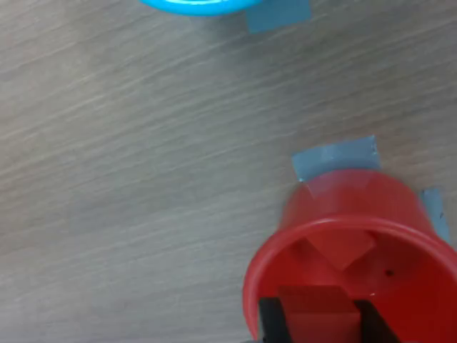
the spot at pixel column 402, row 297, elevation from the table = 1.6 cm.
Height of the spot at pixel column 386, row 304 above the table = 1.5 cm.
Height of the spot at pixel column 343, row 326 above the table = 10.9 cm.
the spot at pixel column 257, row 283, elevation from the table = 7.2 cm.
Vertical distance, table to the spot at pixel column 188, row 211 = 0.0 cm.
